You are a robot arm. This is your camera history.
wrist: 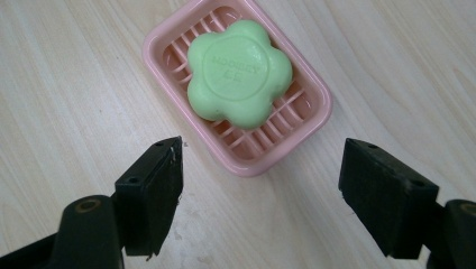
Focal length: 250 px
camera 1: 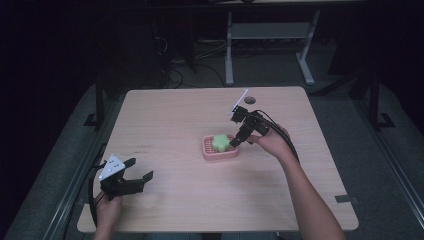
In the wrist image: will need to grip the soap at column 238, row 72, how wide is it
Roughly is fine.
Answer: Roughly 60mm
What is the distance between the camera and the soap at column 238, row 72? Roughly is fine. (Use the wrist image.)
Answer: Roughly 138mm
